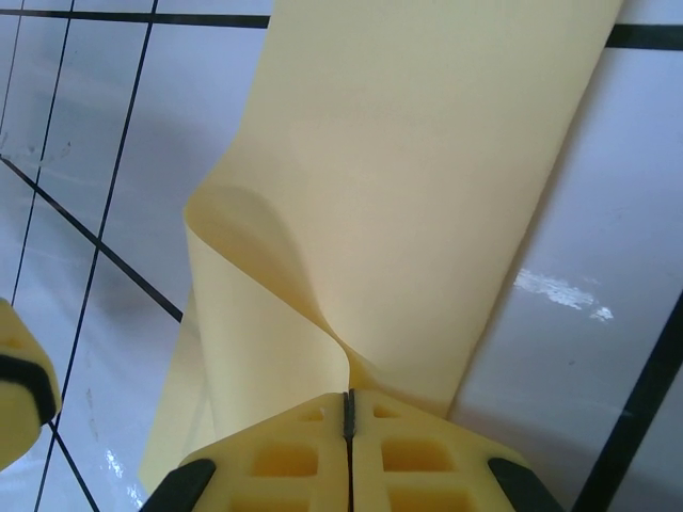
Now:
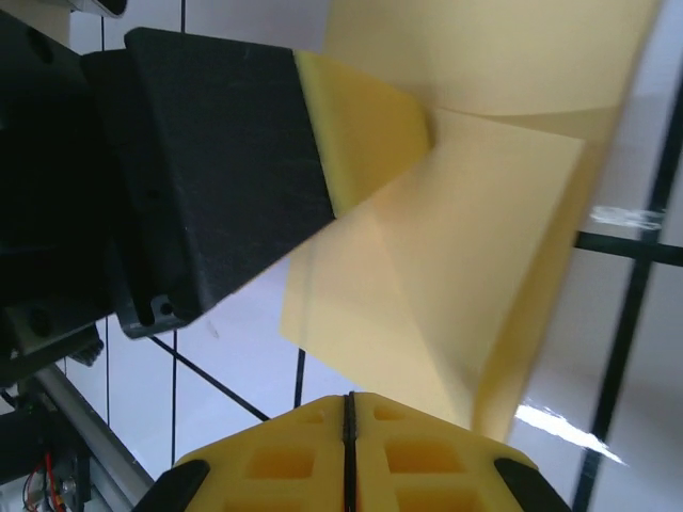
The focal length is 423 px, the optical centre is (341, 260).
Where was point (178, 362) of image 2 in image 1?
[55, 440]
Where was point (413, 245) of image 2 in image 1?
hidden
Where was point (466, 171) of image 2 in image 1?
hidden
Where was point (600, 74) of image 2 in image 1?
[523, 393]
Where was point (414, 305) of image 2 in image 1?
out of view
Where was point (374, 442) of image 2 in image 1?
on the gripper
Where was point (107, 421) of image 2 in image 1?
out of view
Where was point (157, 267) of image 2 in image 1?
out of view
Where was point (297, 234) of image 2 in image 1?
moved
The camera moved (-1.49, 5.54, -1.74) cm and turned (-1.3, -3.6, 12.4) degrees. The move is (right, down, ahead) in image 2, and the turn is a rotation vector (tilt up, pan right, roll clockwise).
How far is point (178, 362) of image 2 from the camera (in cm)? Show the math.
Same point in image 1: (55, 440)
Lens distortion: small
With the camera's turn undone = (55, 440) rotated by (1.3, 3.6, -12.4) degrees = (136, 474)
Parallax in y = 474 − 362 = 112 px
Pixels from centre = 474 − 260 = 214 px
Depth = (focal length × move down − pixels from centre × move ahead) ÷ parallax = (423 × 5.54 − 214 × (-1.74)) ÷ 112 = (2343.42 − (-372.36)) ÷ 112 = 2715.78 ÷ 112 = 24.2 cm
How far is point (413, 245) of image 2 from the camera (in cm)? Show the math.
Same point in image 1: hidden, so can't triangulate
Depth by eye ≈ 12.8 cm
